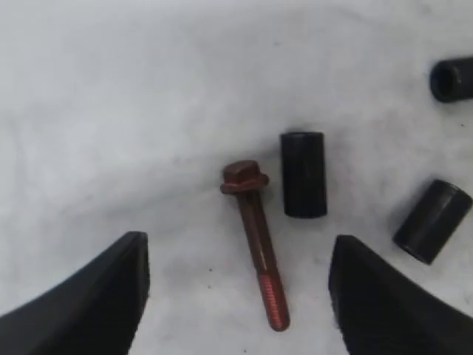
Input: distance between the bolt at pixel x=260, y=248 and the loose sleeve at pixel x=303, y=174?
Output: Roughly 3.5 centimetres.
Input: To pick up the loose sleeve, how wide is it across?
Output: roughly 1.7 centimetres
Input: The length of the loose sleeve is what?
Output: It measures roughly 3.5 centimetres.
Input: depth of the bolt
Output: Depth: 15.0 centimetres.
